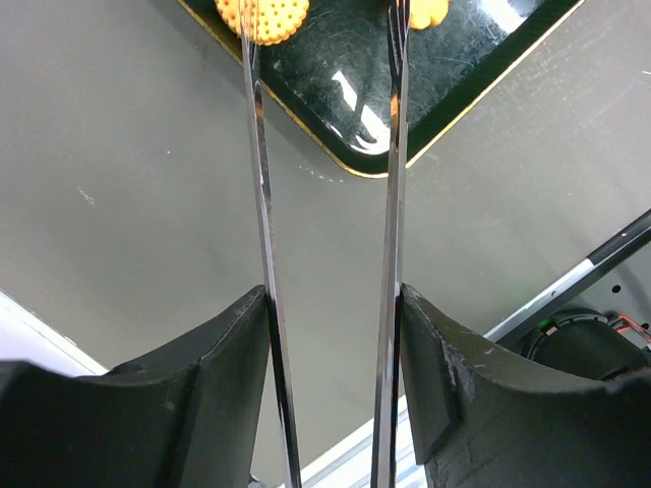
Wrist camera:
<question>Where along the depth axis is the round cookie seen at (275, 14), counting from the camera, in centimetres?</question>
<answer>20.1 centimetres.</answer>
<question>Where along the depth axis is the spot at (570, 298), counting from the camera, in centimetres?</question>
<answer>27.1 centimetres.</answer>
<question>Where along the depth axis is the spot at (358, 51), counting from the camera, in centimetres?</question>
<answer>21.8 centimetres.</answer>
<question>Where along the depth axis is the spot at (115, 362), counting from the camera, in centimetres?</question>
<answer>28.1 centimetres.</answer>
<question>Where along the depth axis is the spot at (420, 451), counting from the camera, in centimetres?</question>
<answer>10.9 centimetres.</answer>
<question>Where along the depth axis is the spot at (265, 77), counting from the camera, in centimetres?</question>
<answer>21.4 centimetres.</answer>
